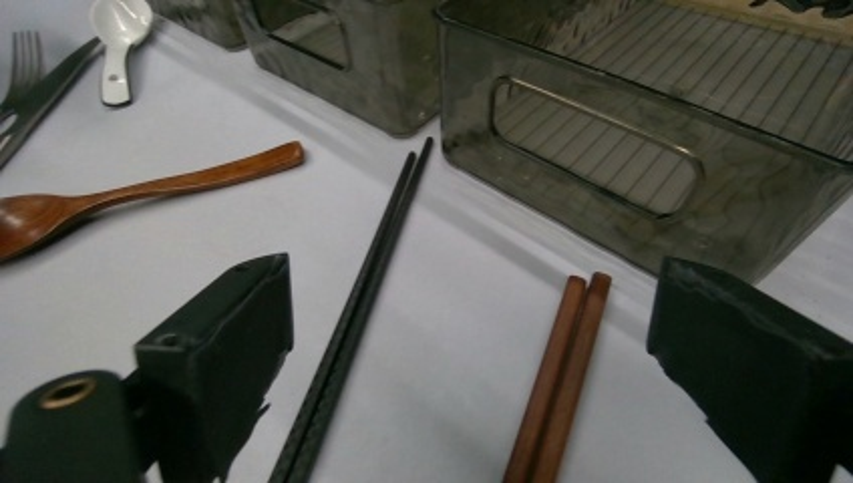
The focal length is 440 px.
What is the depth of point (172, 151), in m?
0.255
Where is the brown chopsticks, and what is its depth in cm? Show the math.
Position in the image: (558, 383)
Opposite edges: (538, 373), (582, 386)
Apparent size = sqrt((582 - 538)**2 + (386 - 373)**2) = 46 px
Actual size ~ 1.5 cm
Distance from the camera = focal length * actual size / apparent size = 440 * 1.5 / 46 = 14.3 cm
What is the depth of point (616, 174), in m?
0.219
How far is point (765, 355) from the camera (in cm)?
6.6
